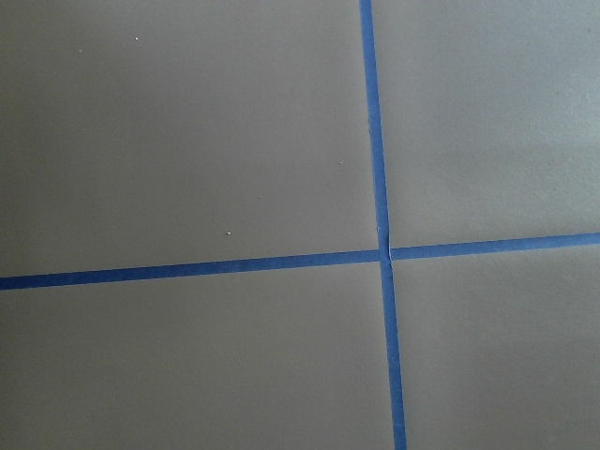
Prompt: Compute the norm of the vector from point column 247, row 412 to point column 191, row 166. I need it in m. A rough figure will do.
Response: 0.21 metres.

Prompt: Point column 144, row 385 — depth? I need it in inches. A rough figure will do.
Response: 14 inches.

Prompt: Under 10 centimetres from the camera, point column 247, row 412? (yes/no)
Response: No.

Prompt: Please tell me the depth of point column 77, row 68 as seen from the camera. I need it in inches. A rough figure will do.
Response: 14 inches.

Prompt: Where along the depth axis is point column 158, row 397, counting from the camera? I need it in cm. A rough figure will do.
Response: 36 centimetres.

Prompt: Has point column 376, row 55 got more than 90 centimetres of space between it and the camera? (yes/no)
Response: No.

